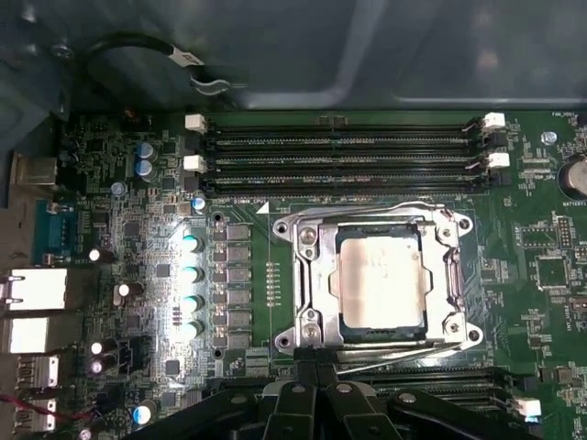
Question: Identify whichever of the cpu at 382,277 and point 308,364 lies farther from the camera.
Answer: the cpu at 382,277

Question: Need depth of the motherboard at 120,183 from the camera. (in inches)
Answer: ~7.2 in

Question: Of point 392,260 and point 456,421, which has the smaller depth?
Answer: point 456,421

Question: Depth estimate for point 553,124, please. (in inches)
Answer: ~7.9 in

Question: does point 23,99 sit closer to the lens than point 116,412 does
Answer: yes

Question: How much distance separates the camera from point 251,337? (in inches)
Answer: ~7.0 in

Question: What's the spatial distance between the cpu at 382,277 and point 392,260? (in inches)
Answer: ~0.4 in

